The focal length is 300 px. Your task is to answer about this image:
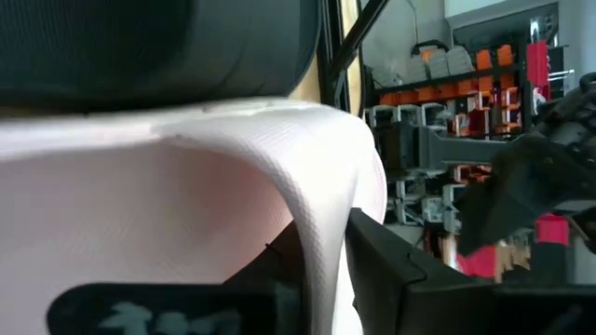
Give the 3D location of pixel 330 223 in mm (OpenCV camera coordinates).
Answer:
(9, 15, 83)

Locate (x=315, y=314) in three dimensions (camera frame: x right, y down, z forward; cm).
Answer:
(0.4, 3.5, 7.2)

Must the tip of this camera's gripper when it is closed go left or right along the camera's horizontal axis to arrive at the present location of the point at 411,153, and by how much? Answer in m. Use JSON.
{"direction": "right", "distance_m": 0.159}

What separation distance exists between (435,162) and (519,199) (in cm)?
23.7

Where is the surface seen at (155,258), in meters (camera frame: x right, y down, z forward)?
(-0.077, 0.047, 0.160)

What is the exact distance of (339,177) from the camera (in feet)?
0.340

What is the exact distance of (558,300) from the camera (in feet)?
0.113

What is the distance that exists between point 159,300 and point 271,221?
0.122m

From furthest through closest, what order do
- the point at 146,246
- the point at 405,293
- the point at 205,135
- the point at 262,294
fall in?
the point at 146,246
the point at 205,135
the point at 405,293
the point at 262,294

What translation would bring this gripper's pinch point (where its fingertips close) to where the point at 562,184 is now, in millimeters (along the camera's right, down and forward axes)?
(166, -8, 92)

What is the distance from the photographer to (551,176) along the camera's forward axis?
0.202 m

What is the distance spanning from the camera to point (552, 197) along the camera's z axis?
0.203 m

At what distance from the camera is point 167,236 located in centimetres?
16.1

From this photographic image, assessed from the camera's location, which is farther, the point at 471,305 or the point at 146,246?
the point at 146,246

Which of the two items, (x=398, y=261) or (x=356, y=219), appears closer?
(x=398, y=261)

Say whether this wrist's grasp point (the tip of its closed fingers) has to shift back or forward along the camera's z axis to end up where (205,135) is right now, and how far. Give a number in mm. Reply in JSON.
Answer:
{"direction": "back", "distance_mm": 24}

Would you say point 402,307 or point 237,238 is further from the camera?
point 237,238

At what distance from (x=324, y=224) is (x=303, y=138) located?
0.109 ft

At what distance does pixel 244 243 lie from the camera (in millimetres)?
160

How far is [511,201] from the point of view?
0.212 meters

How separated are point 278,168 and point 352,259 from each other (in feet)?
0.125

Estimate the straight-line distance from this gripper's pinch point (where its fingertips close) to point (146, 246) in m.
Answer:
0.106

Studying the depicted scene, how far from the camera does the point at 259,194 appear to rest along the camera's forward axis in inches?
6.11

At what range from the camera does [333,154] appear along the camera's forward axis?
0.365ft

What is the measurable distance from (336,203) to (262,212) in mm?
73

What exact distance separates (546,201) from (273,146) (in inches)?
8.44

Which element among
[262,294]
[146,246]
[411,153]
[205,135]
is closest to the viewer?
[262,294]
